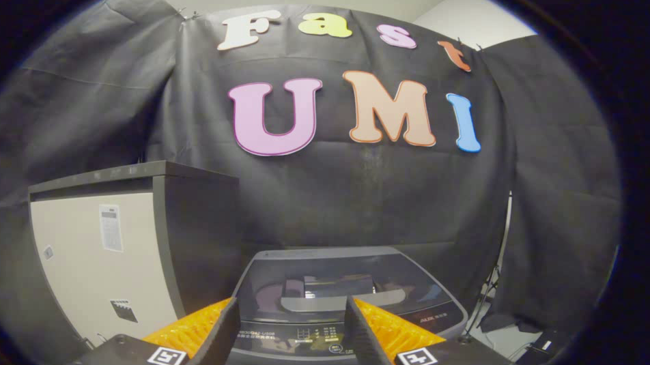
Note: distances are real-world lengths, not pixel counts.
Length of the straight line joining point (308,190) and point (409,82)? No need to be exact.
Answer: Approximately 20in.
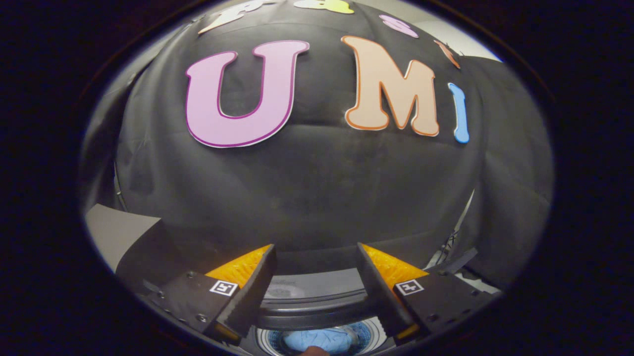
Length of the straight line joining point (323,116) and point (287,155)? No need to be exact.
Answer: Approximately 4in.
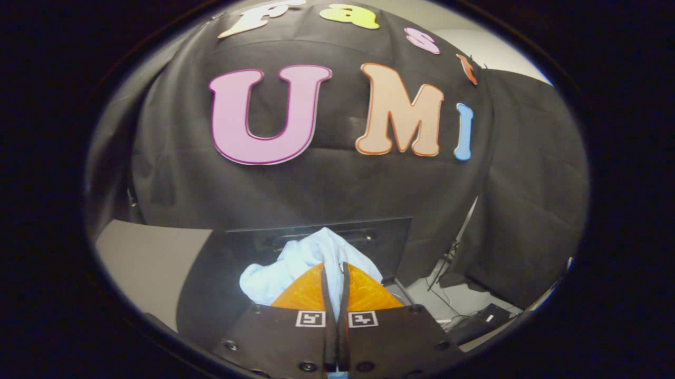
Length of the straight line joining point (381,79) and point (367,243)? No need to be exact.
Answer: Approximately 19in.
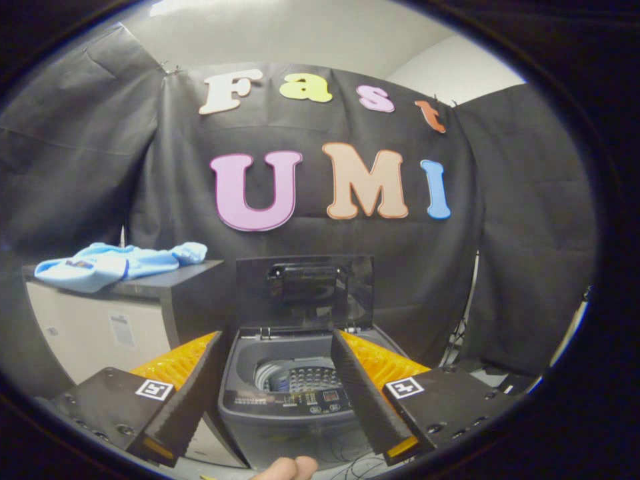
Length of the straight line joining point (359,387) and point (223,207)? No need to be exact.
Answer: Approximately 28in.
